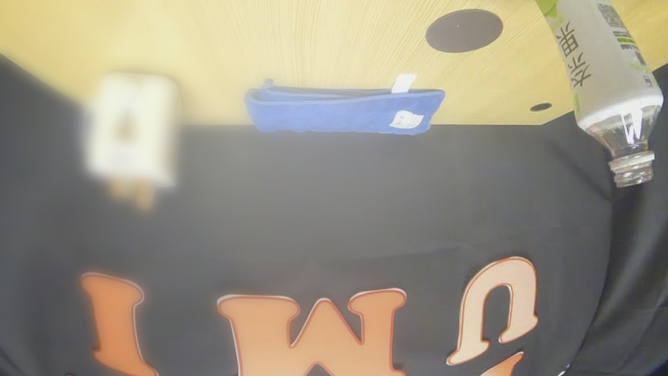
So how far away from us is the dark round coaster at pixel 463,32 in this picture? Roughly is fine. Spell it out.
twenty-nine centimetres

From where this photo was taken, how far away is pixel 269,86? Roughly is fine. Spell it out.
forty-two centimetres

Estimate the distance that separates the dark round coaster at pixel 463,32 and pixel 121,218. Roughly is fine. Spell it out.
seventy-two centimetres

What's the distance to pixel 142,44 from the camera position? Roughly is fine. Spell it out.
twenty-seven centimetres

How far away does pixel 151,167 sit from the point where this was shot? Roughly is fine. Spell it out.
thirty-six centimetres

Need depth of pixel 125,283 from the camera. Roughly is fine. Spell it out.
fifty-two centimetres

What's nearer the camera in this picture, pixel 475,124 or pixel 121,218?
pixel 121,218

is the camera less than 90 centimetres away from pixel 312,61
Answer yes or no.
yes

